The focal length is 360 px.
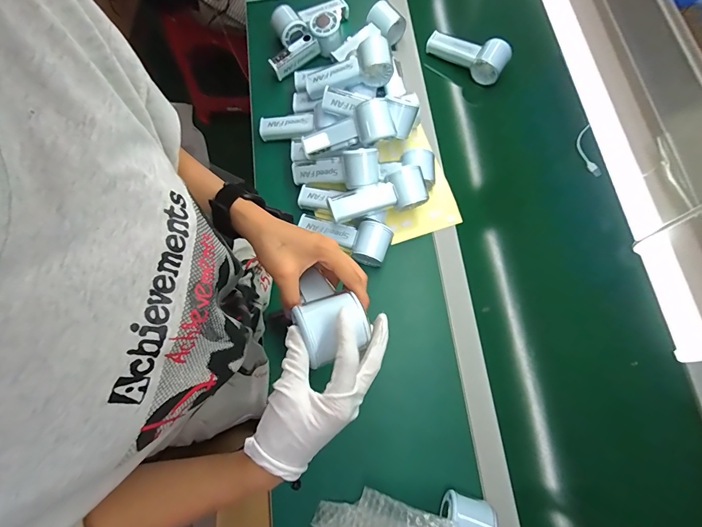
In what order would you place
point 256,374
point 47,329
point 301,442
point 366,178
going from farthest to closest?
point 366,178 > point 256,374 > point 301,442 > point 47,329

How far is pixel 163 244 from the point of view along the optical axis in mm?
244

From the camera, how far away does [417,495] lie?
1.616 ft

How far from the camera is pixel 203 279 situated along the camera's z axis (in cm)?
26.7

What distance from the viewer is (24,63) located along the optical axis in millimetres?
184

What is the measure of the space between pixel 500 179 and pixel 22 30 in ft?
2.986

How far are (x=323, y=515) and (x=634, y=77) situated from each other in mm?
569

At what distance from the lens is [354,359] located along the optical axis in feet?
0.961

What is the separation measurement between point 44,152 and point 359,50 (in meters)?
0.529

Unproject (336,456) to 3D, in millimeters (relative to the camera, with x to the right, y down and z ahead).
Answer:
(-21, 281, 531)

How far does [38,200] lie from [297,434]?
221mm

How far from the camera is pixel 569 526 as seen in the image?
59.7cm

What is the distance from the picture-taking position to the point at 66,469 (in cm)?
19.7

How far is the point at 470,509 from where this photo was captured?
0.476m

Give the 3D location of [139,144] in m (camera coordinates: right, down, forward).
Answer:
(-0.144, -0.081, 0.248)

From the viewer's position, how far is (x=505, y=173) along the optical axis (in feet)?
2.933

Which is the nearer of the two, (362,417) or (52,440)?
(52,440)

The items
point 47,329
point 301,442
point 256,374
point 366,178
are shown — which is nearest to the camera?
point 47,329

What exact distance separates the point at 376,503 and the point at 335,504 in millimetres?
77

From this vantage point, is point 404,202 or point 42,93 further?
point 404,202

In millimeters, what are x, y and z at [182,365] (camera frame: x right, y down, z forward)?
(-119, 72, 257)

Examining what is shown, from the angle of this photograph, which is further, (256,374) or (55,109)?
(256,374)

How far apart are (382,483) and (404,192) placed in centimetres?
41.6
